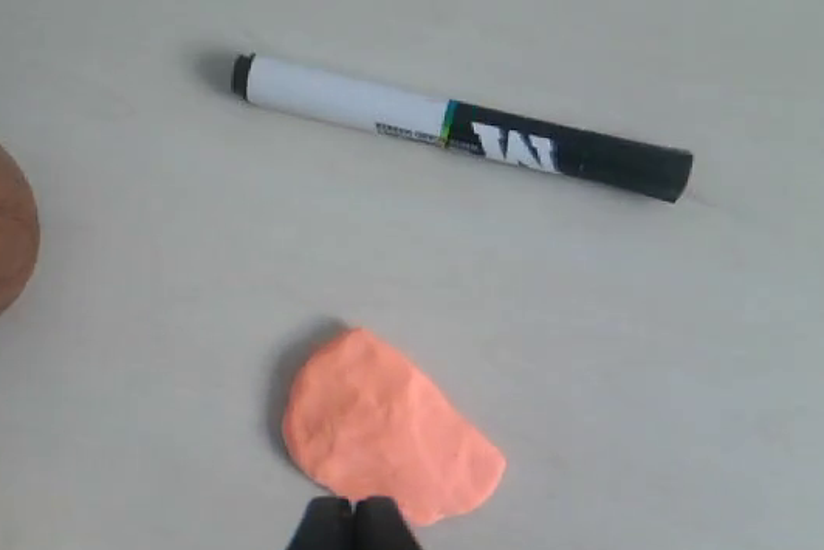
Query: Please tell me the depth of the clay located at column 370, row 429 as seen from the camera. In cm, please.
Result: 23.9
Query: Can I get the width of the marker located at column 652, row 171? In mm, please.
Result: 14
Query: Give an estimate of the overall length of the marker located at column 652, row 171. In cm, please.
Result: 14.6
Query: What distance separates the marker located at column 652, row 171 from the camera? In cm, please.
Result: 23.5
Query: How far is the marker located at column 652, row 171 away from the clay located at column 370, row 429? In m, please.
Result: 0.117
